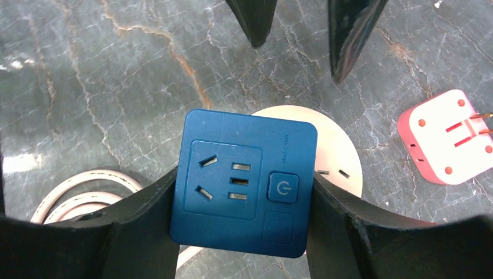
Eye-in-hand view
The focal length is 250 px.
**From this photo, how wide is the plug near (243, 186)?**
5.9 cm

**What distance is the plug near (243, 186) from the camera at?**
10.8 cm

